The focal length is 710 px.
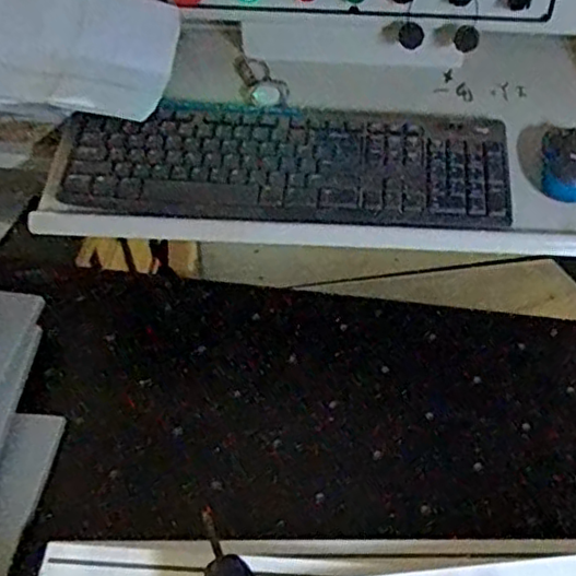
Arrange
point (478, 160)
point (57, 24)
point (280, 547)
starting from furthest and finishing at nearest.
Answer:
point (57, 24) > point (478, 160) > point (280, 547)

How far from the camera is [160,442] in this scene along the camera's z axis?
0.722 meters

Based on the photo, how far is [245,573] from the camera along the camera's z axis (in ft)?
1.740

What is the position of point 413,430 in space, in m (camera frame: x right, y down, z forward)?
(0.128, 0.144, 0.712)

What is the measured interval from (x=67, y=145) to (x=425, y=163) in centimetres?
36.6

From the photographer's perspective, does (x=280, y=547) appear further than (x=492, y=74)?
No

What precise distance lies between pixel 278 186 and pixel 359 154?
0.287 ft

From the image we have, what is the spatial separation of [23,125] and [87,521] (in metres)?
0.413

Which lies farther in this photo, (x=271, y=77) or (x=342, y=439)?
(x=271, y=77)

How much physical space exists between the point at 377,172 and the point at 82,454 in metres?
0.395

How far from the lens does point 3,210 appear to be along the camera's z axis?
144.6 centimetres

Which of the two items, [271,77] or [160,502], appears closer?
[160,502]

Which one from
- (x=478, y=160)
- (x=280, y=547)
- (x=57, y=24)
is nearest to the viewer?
(x=280, y=547)

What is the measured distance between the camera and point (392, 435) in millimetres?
708

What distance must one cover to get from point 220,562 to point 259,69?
0.516 metres

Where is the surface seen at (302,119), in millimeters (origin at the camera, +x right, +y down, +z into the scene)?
(16, -174, 742)

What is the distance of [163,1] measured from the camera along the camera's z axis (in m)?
0.766

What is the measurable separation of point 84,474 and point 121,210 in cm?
25.5

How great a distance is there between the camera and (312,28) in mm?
772

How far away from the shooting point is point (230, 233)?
0.675 metres

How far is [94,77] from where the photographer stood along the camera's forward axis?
2.523 feet

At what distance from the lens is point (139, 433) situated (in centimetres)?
72.6

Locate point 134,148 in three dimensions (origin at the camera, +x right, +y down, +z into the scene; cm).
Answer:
(-14.9, -13.8, 71.9)
